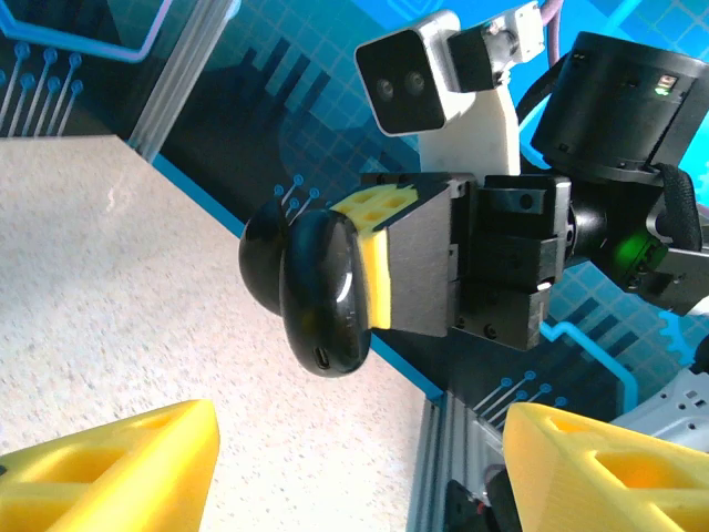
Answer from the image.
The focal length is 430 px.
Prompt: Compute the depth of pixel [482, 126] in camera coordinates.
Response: 183 mm, roughly.

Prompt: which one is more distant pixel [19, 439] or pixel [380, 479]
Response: Farther: pixel [380, 479]

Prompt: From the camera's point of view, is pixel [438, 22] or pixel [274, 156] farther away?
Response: Pixel [274, 156].

